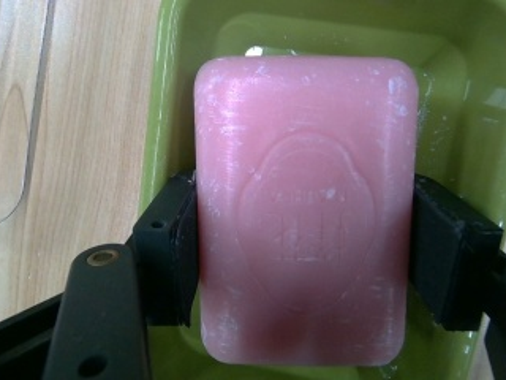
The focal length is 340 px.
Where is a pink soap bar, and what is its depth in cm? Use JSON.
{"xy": [307, 117], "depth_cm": 6.6}
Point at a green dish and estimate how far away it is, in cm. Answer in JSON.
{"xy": [475, 43], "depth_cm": 8.8}
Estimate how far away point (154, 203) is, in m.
0.074
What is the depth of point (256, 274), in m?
0.071
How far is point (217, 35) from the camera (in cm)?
9.9
